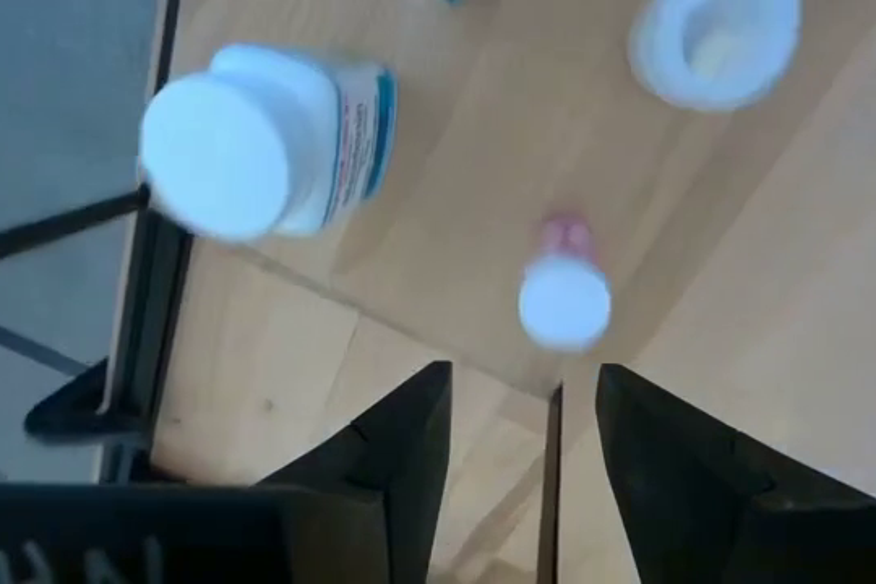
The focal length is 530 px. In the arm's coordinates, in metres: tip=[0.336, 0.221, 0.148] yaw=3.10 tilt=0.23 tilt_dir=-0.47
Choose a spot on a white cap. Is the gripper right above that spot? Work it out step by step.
White cap: pixel (565, 296)
Where the gripper would land: (547, 325)
Offset right in the image ~ 0.005 m
Offset up in the image ~ 0.008 m
Image right, in the arm's axes = (cos(yaw), sin(yaw)) = (cos(3.10), sin(3.10)) = (-0.999, 0.042)
Image up, in the arm's axes = (-sin(yaw), cos(yaw)) = (-0.042, -0.999)
Move = offset right * image right + offset up * image up = 0.005 * (-0.999, 0.042) + 0.008 * (-0.042, -0.999) = (-0.005, -0.008) m
Target = tip + move = (0.336, 0.221) + (-0.005, -0.008) = (0.331, 0.213) m
Distance to move = sqrt((-0.005)**2 + (-0.008)**2) = 0.009 m
Lined up (within 0.02 m)? 0.009 < 0.02, so yes
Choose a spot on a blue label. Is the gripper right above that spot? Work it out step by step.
Blue label: pixel (357, 140)
Where the gripper would land: (547, 325)
Offset right in the image ~ -0.062 m
Offset up in the image ~ 0.052 m
Image right, in the arm's axes = (cos(yaw), sin(yaw)) = (cos(3.10), sin(3.10)) = (-0.999, 0.042)
Image up, in the arm's axes = (-sin(yaw), cos(yaw)) = (-0.042, -0.999)
Move = offset right * image right + offset up * image up = -0.062 * (-0.999, 0.042) + 0.052 * (-0.042, -0.999) = (0.060, -0.055) m
Target = tip + move = (0.336, 0.221) + (0.060, -0.055) = (0.396, 0.166) m
Distance to move = sqrt(0.060**2 + (-0.055)**2) = 0.081 m
Lined up (within 0.02 m)? 0.081 >= 0.02, so no
